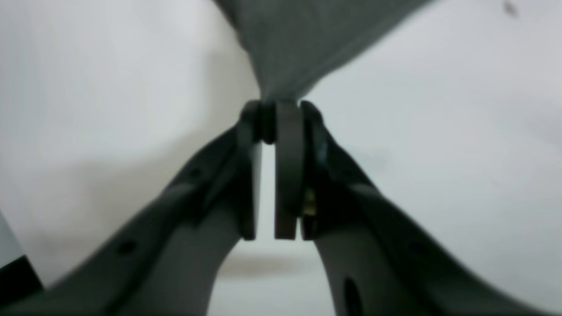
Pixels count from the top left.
Say which is more distant from the camera: the spot at <330, 246> or the spot at <153, 230>. The spot at <330, 246>
Say which is more distant from the camera: the spot at <433, 48> or the spot at <250, 271>. The spot at <250, 271>
Say which is more distant from the camera: the spot at <49, 86> or the spot at <333, 249>. The spot at <49, 86>
depth from camera for the spot at <428, 99>
Use cm. 14.0 centimetres
Could you tell me how far apart the spot at <433, 48> and the spot at <330, 246> really are, in cm? 9.5 centimetres
